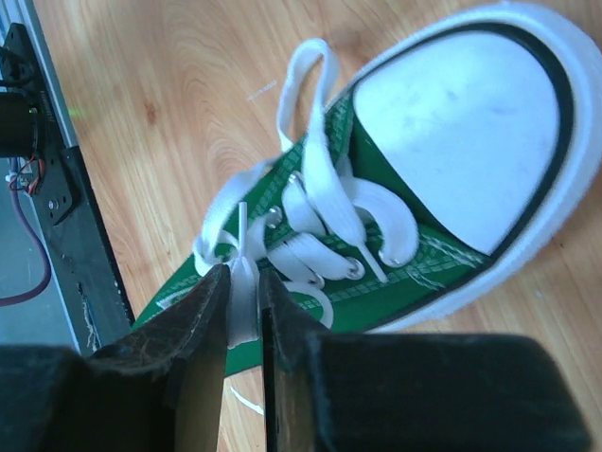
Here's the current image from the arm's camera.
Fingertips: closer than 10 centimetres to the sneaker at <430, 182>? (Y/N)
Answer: Y
